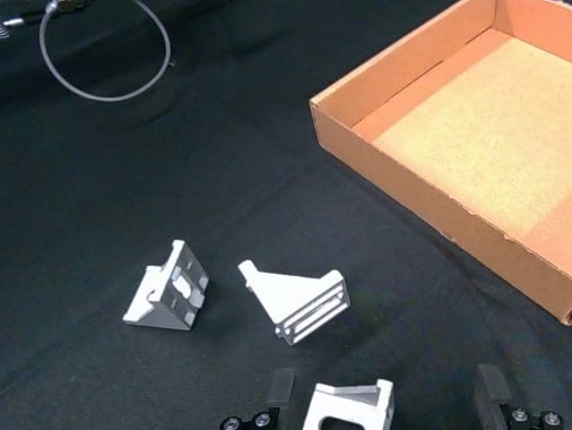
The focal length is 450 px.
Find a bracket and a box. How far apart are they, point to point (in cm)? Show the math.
Bracket: pixel (169, 298), depth ≈ 22.0 cm
Box: pixel (538, 128), depth ≈ 31.1 cm
Gap across the image ≈ 24.5 cm
Depth gap = 31.1 - 22.0 = 9.1 cm
Distance = √(gap across the image² + depth gap²) = √(24.5² + 9.1²) = 26.1 cm
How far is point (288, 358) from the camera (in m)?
0.233
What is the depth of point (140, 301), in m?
0.251
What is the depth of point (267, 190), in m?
0.300
